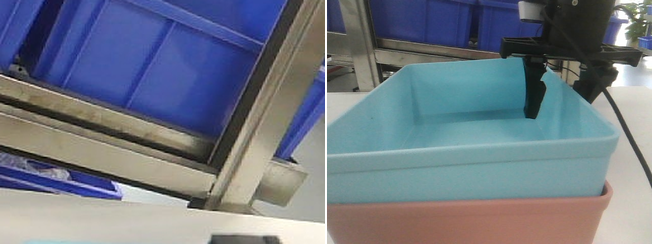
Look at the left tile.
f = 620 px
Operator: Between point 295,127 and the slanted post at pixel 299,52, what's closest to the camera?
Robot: the slanted post at pixel 299,52
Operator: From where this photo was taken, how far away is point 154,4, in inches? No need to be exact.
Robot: 32 in
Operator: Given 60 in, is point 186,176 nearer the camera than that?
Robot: yes
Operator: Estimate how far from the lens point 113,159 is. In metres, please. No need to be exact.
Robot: 0.85 m
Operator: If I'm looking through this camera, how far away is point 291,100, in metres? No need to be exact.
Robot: 0.84 m
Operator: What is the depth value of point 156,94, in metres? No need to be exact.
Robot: 0.92 m
